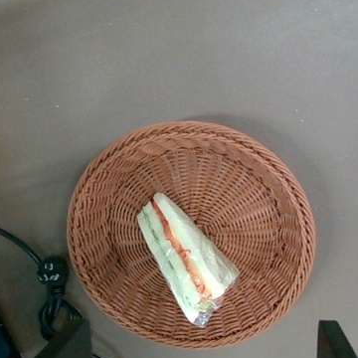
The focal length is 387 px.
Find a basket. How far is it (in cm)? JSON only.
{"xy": [118, 172], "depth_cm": 45.2}
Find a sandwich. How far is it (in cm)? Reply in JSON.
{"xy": [187, 255], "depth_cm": 41.8}
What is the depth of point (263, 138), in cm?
46.7
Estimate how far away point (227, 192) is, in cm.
47.0
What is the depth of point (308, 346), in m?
0.561
